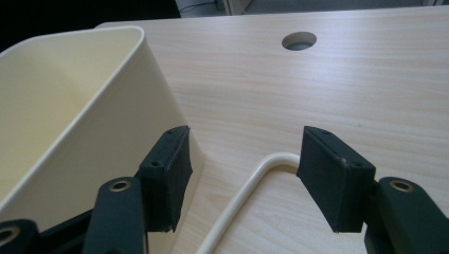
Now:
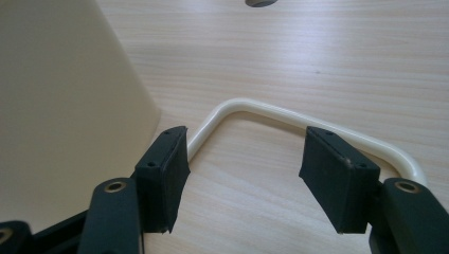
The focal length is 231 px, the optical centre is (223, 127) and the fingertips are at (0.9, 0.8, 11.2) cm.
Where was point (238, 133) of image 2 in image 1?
[283, 187]
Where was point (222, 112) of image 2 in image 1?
[269, 164]
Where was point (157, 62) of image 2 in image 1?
[199, 104]
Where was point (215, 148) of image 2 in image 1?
[260, 200]
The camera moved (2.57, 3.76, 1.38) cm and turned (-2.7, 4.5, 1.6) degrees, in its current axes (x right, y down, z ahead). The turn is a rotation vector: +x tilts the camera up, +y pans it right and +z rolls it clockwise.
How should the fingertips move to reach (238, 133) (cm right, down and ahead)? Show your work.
In image 1: (283, 187)
Lens distortion: small
With the camera's turn undone = (283, 187) rotated by (2.7, -4.5, -1.6) degrees = (265, 173)
Parallax in y = 173 − 133 = 40 px
Pixels from centre = 173 − 127 = 46 px
Depth = (focal length × move down − pixels from centre × move ahead) ÷ parallax = (231 × 3.76 − 46 × 1.38) ÷ 40 = (868.56 − 63.48) ÷ 40 = 805.08 ÷ 40 = 20.1 cm
Right of the camera = (x − centre x) × depth ÷ focal length = (238 − 223) × 20.1 ÷ 231 = 1.3 cm
Down from the camera = (y − centre y) × depth ÷ focal length = (133 − 127) × 20.1 ÷ 231 = 0.5 cm
From the fingertips = (right, down, depth) − fingertips = (1.3, 0.5, 20.1) − (0.9, 0.8, 11.2) = (0.4, -0.3, 8.9) cm
Between the fingers? no
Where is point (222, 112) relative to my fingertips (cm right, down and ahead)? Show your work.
In image 1: (269, 164)
Lens distortion: small
With the camera's turn undone = (269, 164) rotated by (2.7, -4.5, -1.6) degrees = (251, 151)
Parallax in y = 151 − 112 = 39 px
Pixels from centre = 151 − 127 = 24 px
Depth = (focal length × move down − pixels from centre × move ahead) ÷ parallax = (231 × 3.76 − 24 × 1.38) ÷ 39 = (868.56 − 33.12) ÷ 39 = 835.44 ÷ 39 = 21.4 cm
Right of the camera = (x − centre x) × depth ÷ focal length = (222 − 223) × 21.4 ÷ 231 = -0.1 cm
Down from the camera = (y − centre y) × depth ÷ focal length = (112 − 127) × 21.4 ÷ 231 = -1.4 cm
From the fingertips = (right, down, depth) − fingertips = (-0.1, -1.4, 21.4) − (0.9, 0.8, 11.2) = (-1.0, -2.2, 10.2) cm
Between the fingers? no
